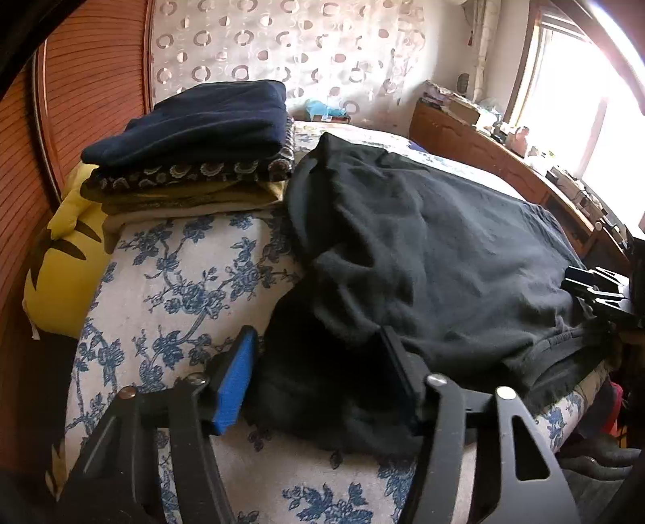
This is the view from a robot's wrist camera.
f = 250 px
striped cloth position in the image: No striped cloth in view.
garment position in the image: column 435, row 258
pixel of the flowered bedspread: column 182, row 290
